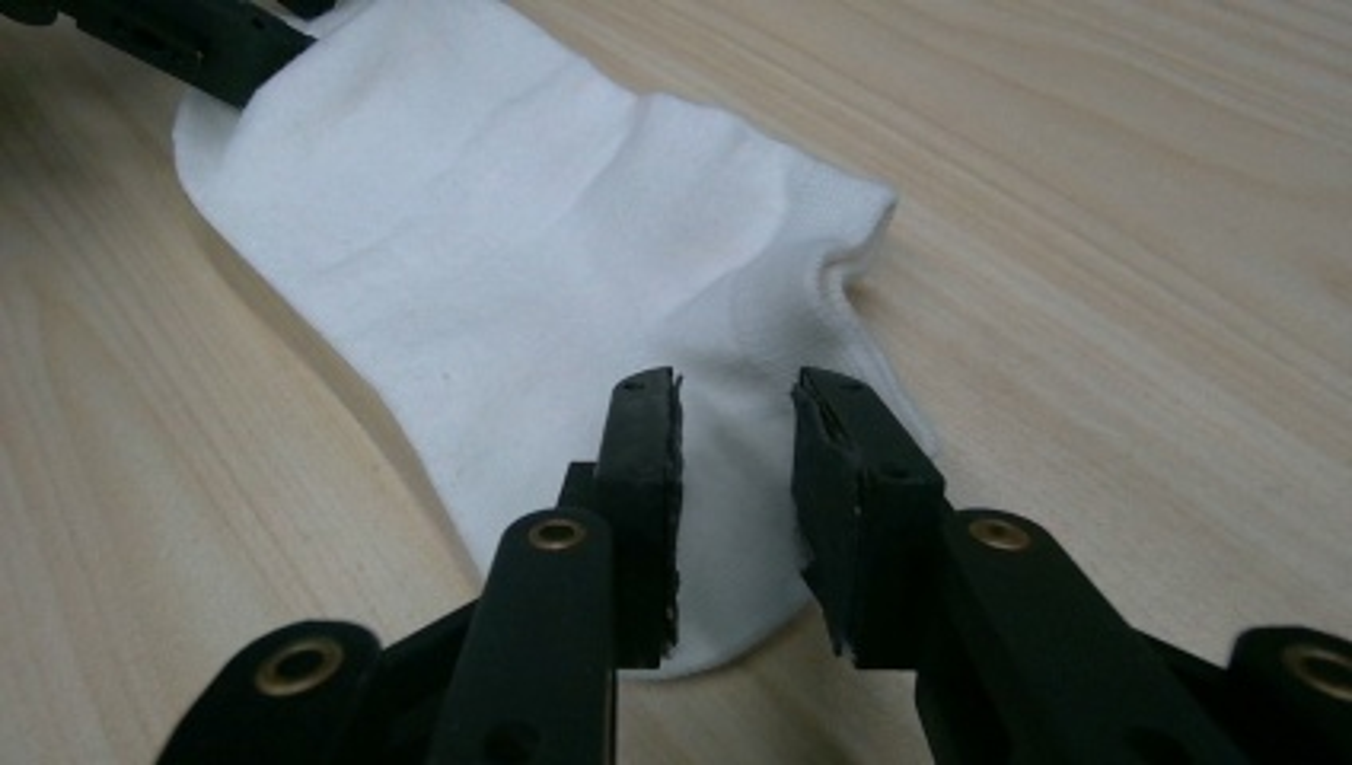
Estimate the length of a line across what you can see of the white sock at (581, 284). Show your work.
Actual size ≈ 8.1 cm
Opposite edges: (404, 423), (768, 138)
Apparent size = √((768 − 404)² + (423 − 138)²) = 462 px
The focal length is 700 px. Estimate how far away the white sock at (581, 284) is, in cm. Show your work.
Depth = focal length × actual size ÷ apparent size = 700 × 8.1 ÷ 462 = 12.3 cm
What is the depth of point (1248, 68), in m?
0.15
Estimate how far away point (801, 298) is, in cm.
10.2
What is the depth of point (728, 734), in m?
0.10
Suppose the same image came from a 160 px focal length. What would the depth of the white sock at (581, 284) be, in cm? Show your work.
Depth = focal length × actual size ÷ apparent size = 160 × 8.1 ÷ 462 = 2.8 cm
